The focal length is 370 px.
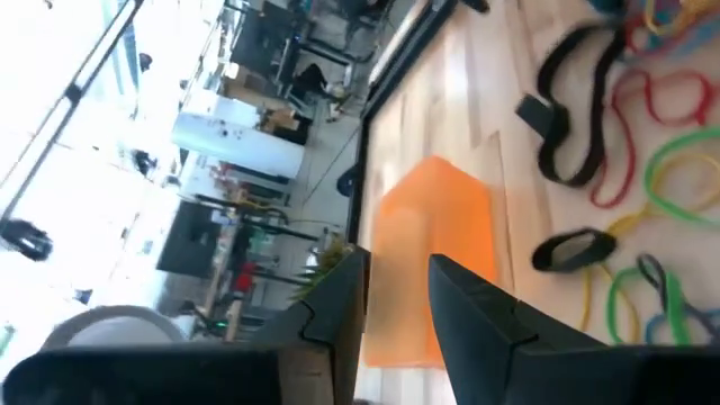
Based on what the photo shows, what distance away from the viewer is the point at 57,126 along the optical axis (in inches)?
97.93

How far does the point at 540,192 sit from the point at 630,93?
0.09 meters

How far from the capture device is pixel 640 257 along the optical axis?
0.680 ft

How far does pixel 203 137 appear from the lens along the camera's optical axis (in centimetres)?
404.9

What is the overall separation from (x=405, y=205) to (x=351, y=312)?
35.2cm

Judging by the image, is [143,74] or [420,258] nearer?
[420,258]

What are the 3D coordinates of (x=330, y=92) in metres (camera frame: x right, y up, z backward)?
(-0.379, 1.297, -4.179)

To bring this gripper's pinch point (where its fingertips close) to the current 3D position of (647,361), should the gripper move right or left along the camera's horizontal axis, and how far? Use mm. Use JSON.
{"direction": "right", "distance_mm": 17}

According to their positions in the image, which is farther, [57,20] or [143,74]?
[143,74]

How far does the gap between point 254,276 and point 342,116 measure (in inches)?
78.35

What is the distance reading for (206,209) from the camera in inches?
128.56

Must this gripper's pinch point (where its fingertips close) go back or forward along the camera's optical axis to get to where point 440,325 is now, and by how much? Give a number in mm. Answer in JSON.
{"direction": "back", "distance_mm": 18}

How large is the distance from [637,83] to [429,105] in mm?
315

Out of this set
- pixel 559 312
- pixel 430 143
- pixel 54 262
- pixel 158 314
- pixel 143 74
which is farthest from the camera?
pixel 143 74

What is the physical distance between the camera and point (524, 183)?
1.022 feet

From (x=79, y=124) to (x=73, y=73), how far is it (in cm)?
84.7

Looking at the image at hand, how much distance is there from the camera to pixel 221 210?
3307mm

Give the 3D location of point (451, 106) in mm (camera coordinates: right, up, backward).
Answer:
(114, 129, -471)

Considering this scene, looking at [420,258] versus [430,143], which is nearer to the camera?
[420,258]

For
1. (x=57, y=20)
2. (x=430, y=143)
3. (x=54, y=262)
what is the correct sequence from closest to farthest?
(x=430, y=143), (x=57, y=20), (x=54, y=262)

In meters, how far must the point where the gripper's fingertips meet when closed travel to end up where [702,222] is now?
0.18

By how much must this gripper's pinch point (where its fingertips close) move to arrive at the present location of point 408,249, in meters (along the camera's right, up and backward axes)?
(0.043, -0.031, -0.315)

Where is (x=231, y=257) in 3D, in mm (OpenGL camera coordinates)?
(-1228, -476, -3382)

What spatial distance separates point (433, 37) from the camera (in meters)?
0.58

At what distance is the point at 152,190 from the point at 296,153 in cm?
162.5

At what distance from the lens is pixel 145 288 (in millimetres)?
3592

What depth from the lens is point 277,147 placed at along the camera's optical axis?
4298 millimetres
